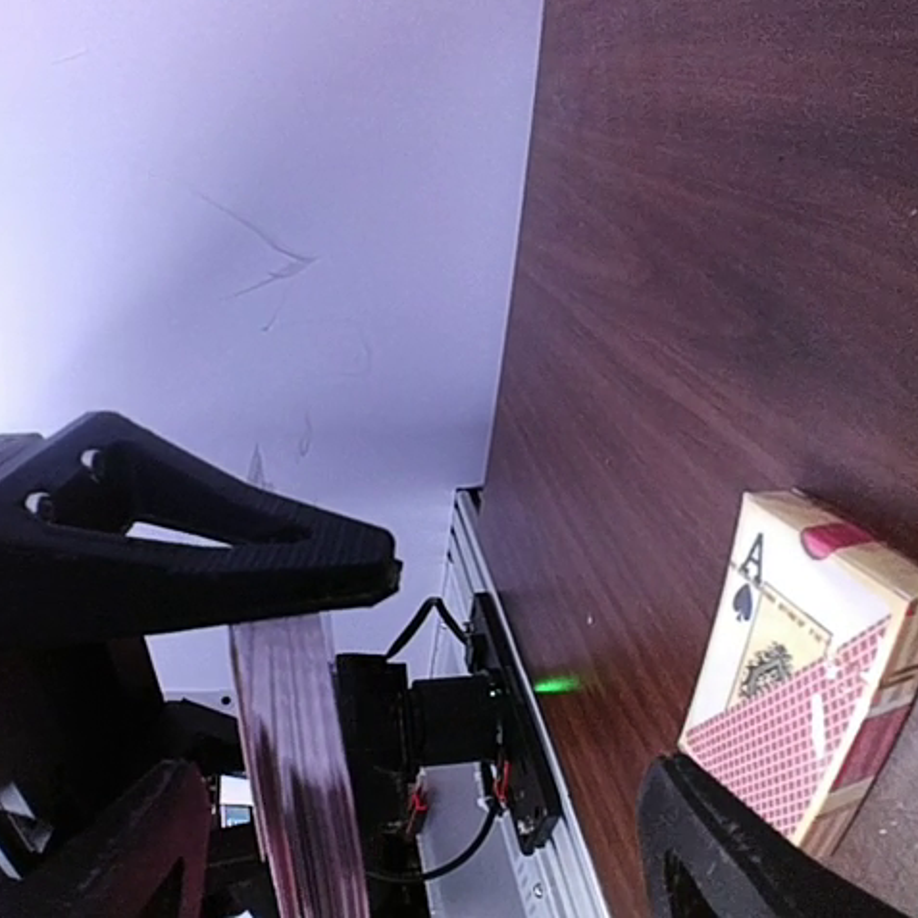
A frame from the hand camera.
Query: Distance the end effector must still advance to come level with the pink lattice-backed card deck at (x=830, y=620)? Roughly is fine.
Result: 0.04 meters.
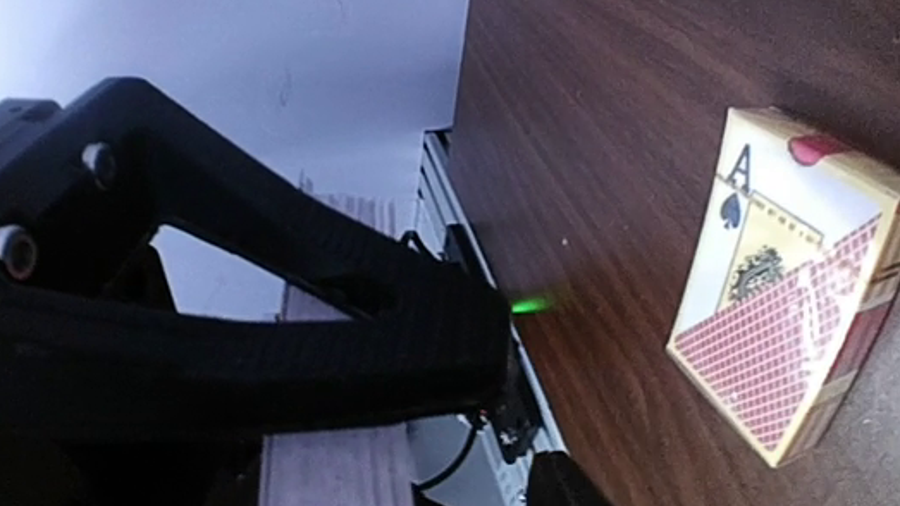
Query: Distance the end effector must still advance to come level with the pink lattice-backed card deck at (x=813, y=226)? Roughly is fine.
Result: 0.05 meters.
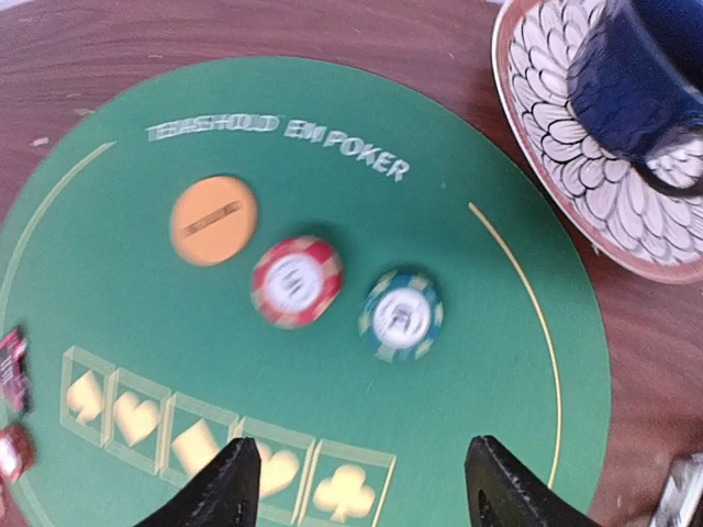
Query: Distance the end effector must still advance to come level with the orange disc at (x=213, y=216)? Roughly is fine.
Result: 0.13 meters.
